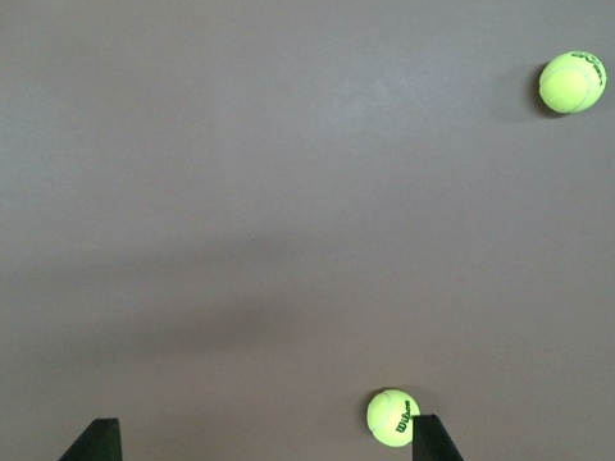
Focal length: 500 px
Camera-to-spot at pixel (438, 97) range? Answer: The camera's distance to the spot at pixel (438, 97) comes out to 59.8 centimeters.
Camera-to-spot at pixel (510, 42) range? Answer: The camera's distance to the spot at pixel (510, 42) comes out to 58.7 centimeters.
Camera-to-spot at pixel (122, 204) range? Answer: The camera's distance to the spot at pixel (122, 204) comes out to 62.3 centimeters.
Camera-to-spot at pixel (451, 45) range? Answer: The camera's distance to the spot at pixel (451, 45) comes out to 58.8 centimeters.
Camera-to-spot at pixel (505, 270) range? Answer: The camera's distance to the spot at pixel (505, 270) comes out to 63.0 centimeters.
